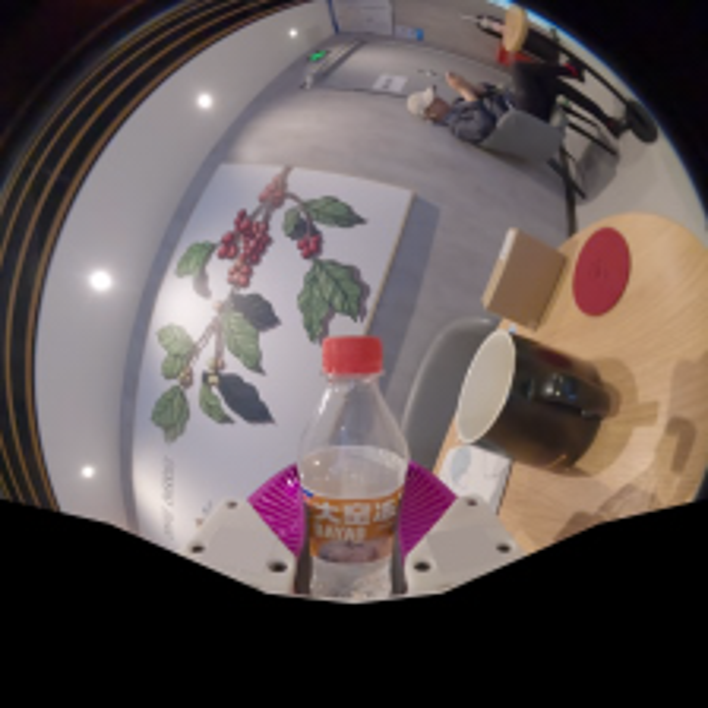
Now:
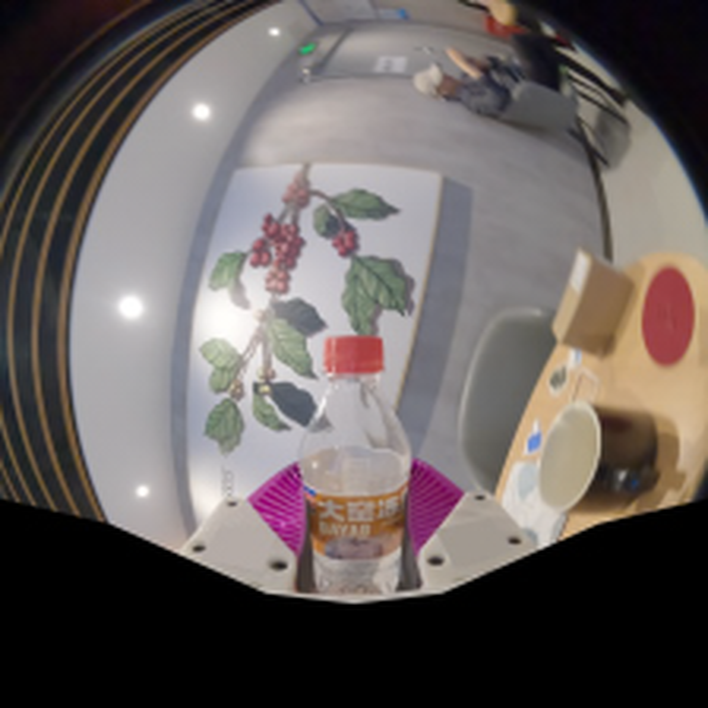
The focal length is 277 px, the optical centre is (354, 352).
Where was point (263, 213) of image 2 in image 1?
[238, 208]
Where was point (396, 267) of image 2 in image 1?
[354, 273]
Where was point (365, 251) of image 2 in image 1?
[326, 255]
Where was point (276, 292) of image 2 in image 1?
[237, 285]
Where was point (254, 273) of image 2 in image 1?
[219, 264]
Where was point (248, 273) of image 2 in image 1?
[213, 264]
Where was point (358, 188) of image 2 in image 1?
[331, 195]
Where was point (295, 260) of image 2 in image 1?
[260, 257]
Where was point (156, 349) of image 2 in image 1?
[117, 328]
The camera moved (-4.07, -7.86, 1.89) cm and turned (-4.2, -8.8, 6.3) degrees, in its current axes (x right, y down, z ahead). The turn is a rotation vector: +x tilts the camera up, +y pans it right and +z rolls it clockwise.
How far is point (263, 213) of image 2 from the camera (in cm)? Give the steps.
Same point in image 1: (238, 208)
Lens distortion: too large to triangulate
Estimated depth: about 126.2 cm
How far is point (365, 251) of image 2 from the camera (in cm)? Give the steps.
Same point in image 1: (326, 255)
Lens distortion: small
With the camera's turn undone = (326, 255) rotated by (4.2, 8.8, -6.3) degrees = (357, 234)
Disparity in y = 234 - 251 = -17 px
Pixels from centre = 234 - 352 = -118 px
Depth = (focal length * move down - pixels from centre * move ahead) / disparity = (277 * (-7.86) - (-118) * 1.89) / (-17) = (-2177.22 - (-223.02)) / (-17) = -1954.2 / (-17) = 115.0 cm
